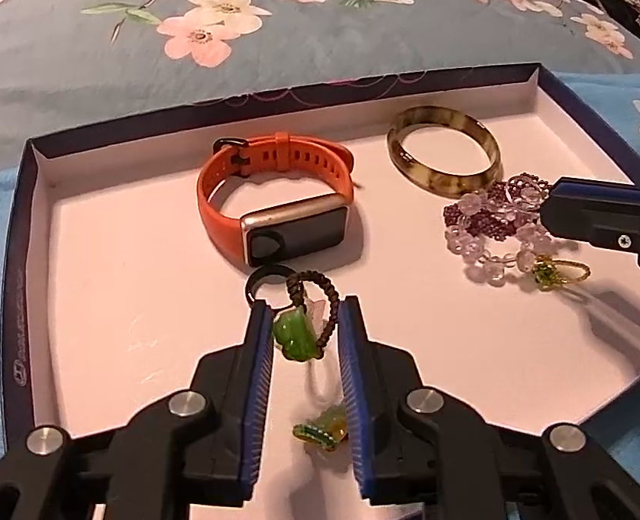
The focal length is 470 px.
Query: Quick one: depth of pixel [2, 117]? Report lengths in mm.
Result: ~318 millimeters
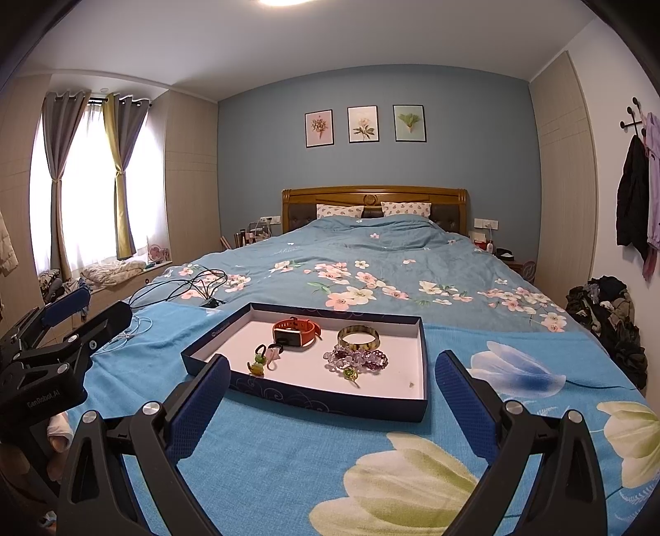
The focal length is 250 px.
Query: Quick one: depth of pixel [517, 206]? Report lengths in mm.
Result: ~1886 millimeters
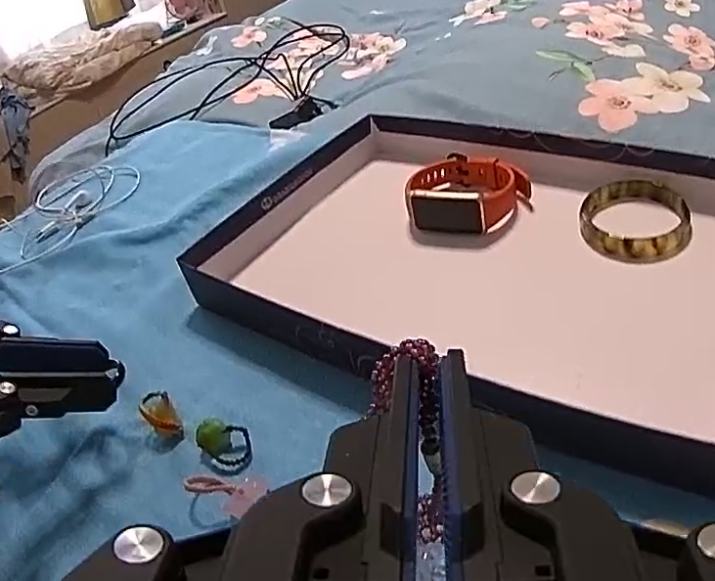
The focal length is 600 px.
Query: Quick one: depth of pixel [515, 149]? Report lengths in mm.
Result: ~361 millimeters
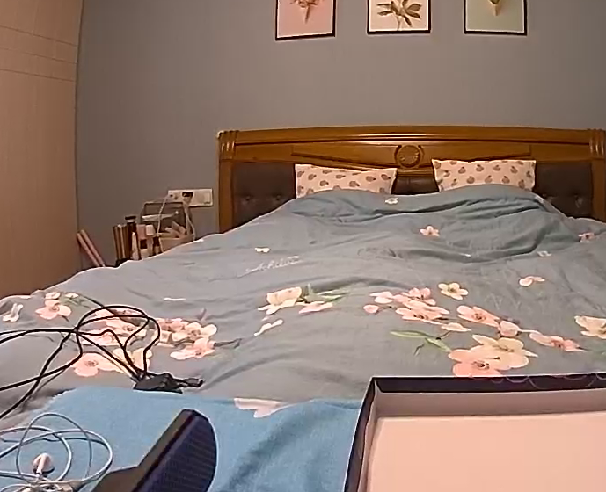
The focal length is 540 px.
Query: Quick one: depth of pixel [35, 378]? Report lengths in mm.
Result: ~744 millimeters
